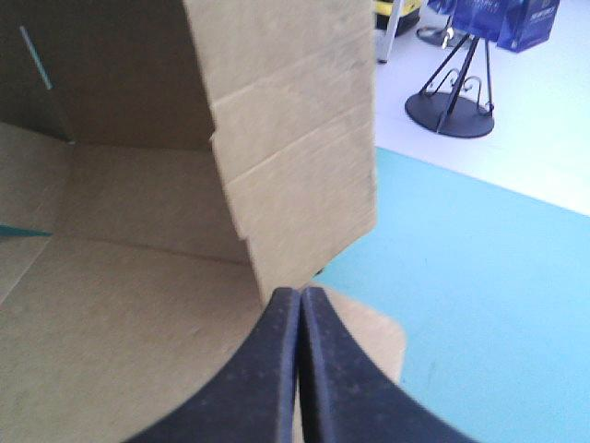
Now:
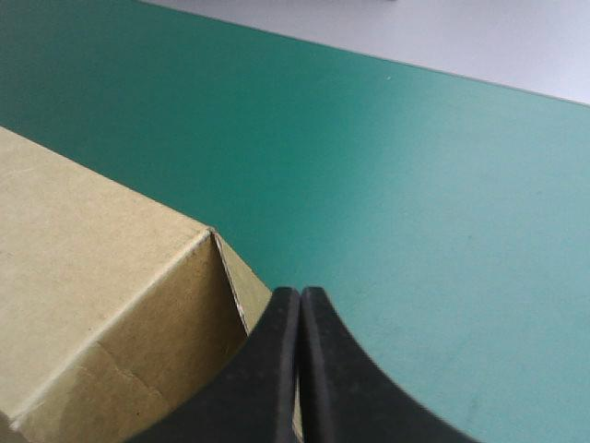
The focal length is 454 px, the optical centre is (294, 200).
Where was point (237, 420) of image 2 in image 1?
on the gripper
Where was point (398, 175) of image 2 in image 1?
[378, 211]
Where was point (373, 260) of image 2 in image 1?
[364, 263]
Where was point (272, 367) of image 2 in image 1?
on the gripper
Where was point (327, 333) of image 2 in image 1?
on the gripper
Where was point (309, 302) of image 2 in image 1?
on the gripper
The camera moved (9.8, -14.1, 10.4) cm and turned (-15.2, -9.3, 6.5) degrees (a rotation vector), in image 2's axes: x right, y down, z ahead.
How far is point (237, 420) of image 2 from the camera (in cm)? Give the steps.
Same point in image 1: it moves with the camera, so can't triangulate
Depth ≈ 6.4 cm
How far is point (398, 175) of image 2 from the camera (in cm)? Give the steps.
Same point in image 1: (378, 211)
Lens distortion: small
Without the rotation = (378, 211) rotated by (15.2, 9.3, -6.5) degrees = (455, 71)
Parallax in y = 71 − 175 = -104 px
Pixels from centre = 71 − 200 = -129 px
Depth = (focal length × move down − pixels from centre × move ahead) ÷ parallax = (454 × (-14.1) − (-129) × 10.4) ÷ (-104) = (-6401.4 − (-1341.6)) ÷ (-104) = -5059.8 ÷ (-104) = 48.7 cm
